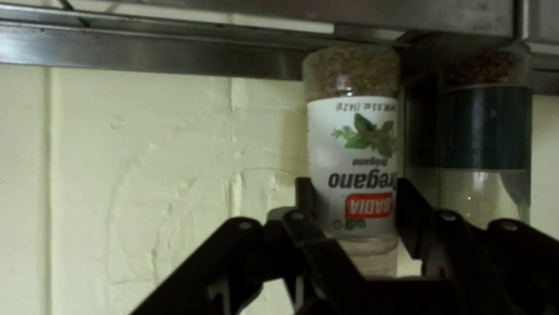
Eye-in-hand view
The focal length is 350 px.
Estimate the distance between the camera and pixel column 136, row 151. [cm] Format: JSON
=> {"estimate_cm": 17.4}
camera to pixel column 317, row 124 distance pls
[cm] Format: JSON
=> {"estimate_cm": 14.9}
So which is further, the bottle seen at column 352, row 134 or pixel column 401, row 166? Format: JSON
=> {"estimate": "pixel column 401, row 166"}
